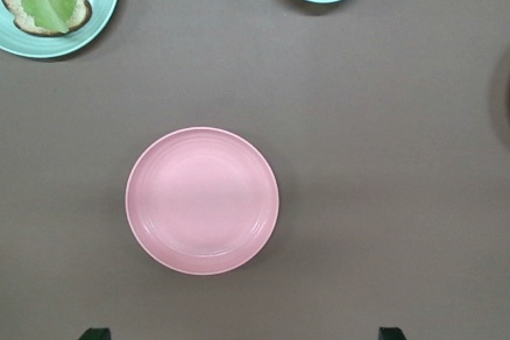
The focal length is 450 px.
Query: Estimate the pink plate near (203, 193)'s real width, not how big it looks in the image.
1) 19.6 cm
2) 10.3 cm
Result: 1
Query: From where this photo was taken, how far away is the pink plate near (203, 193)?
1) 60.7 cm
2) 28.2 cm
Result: 1
